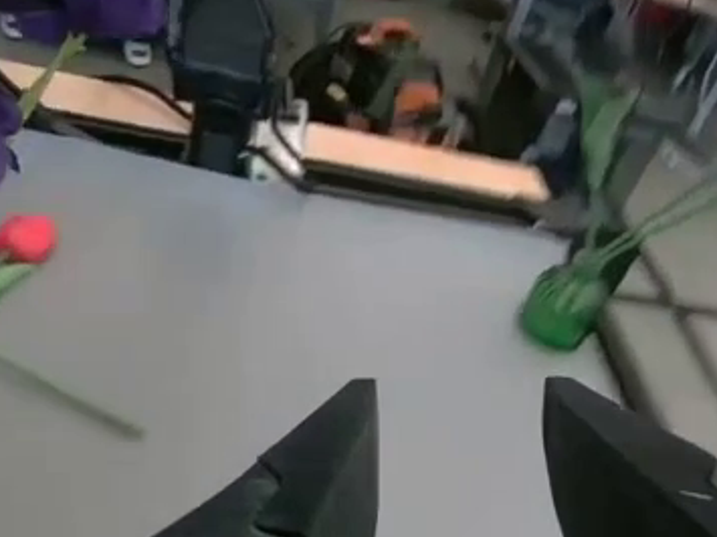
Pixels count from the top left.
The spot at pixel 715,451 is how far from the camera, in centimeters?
Approximately 173.0 cm.
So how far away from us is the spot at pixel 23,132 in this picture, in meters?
0.601 m or so.
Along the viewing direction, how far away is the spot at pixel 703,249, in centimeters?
Approximately 264.3 cm.
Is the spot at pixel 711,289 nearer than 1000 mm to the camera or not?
No
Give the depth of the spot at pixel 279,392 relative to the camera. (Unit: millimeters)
Approximately 458 mm.
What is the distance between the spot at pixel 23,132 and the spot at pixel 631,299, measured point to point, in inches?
Roughly 81.1 in in a straight line.
